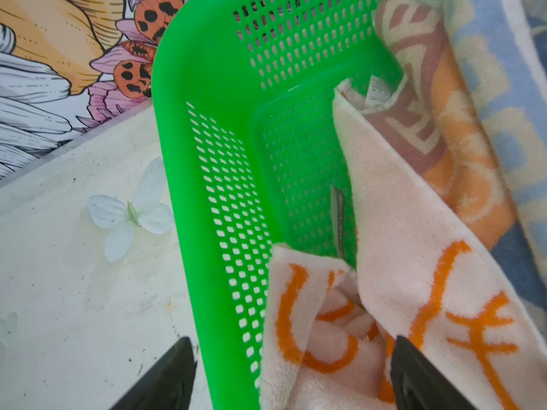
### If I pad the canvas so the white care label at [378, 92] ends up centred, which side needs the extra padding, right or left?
Right.

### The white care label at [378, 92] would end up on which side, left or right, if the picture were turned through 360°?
Right.

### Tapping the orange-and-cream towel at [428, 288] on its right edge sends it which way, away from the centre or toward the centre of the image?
Toward the centre.

